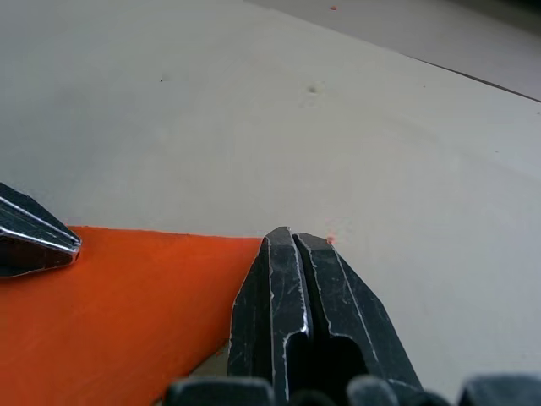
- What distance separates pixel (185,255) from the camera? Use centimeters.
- It's 10.3 centimeters away.
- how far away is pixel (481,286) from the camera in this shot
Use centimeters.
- It's roughly 10.5 centimeters from the lens.
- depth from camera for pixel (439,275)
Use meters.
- Somewhere near 0.107 meters.
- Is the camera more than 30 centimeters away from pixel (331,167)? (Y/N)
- N.
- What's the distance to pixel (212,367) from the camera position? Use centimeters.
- I'd say 8.2 centimeters.
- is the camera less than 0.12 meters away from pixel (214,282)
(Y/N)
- Y.
